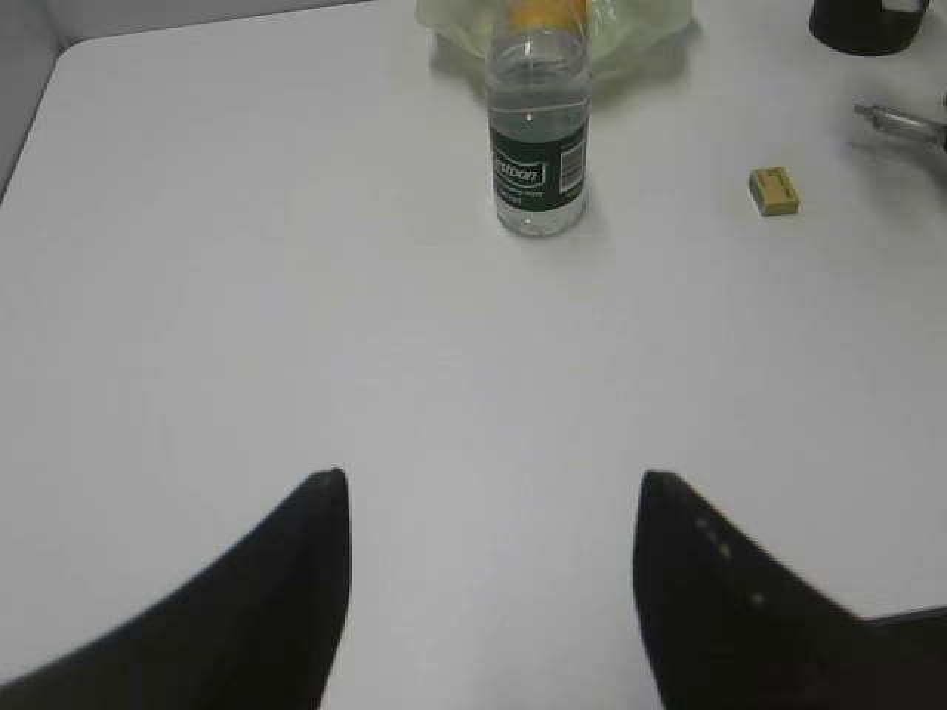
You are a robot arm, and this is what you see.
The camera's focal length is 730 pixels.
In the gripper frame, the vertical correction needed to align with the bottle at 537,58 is 7 cm up.
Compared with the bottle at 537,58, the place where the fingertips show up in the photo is lower.
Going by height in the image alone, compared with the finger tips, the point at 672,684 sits lower.
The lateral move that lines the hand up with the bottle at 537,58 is 3 cm right.
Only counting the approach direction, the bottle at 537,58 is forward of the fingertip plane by 30 cm.
